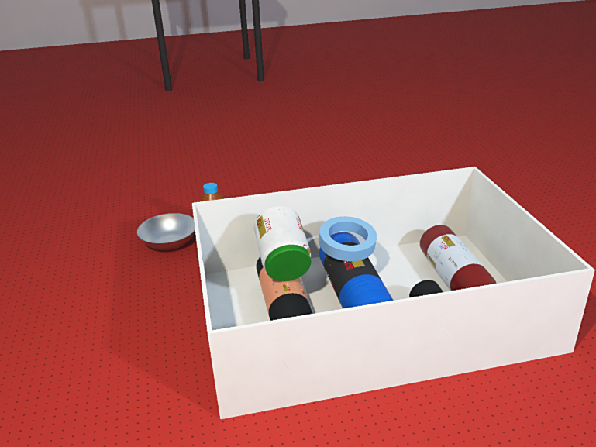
shallower of the bowl seen at column 167, row 231 and the spot at column 174, row 381:
The spot at column 174, row 381
shallower of the spot at column 328, row 116 and the jar seen at column 282, row 243:
The jar seen at column 282, row 243
shallower of the spot at column 122, row 140 and the spot at column 229, row 326:
The spot at column 229, row 326
shallower of the spot at column 151, row 240 and the spot at column 74, row 341:
The spot at column 74, row 341
